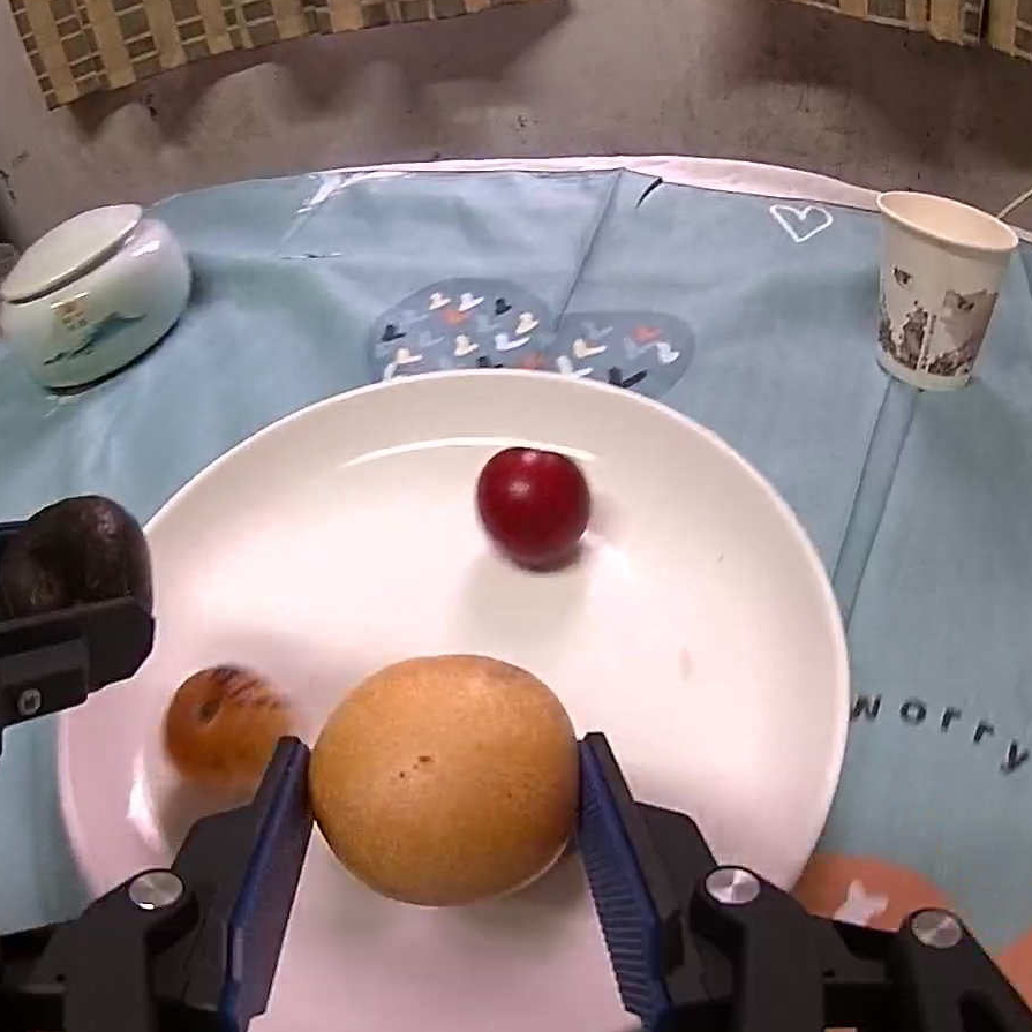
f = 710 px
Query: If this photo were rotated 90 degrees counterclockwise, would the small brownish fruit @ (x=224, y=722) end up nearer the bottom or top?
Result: Bottom.
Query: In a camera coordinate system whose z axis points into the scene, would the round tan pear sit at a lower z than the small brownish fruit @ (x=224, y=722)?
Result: Yes.
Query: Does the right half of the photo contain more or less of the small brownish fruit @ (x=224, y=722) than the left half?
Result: Less.
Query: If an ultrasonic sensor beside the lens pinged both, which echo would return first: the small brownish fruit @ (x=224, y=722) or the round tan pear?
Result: The round tan pear.
